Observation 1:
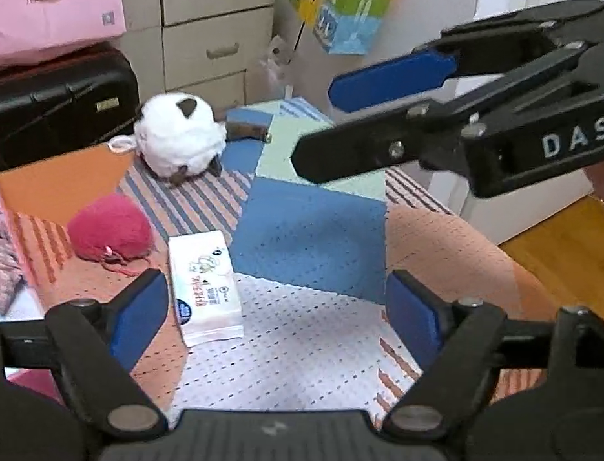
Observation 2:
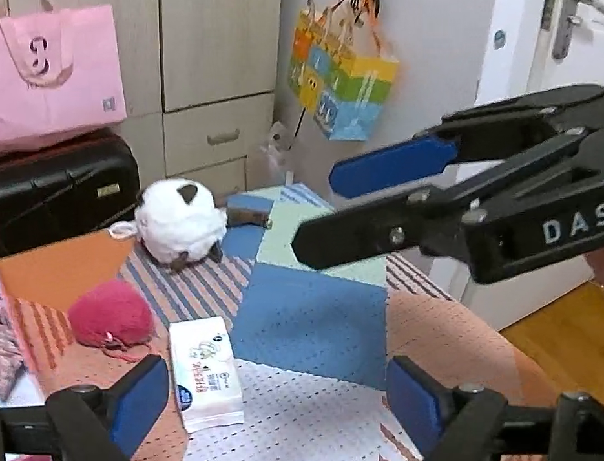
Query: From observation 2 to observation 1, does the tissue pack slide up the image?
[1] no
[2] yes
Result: [2] yes
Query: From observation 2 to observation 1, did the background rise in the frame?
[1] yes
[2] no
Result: [1] yes
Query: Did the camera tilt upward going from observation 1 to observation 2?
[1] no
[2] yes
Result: [2] yes
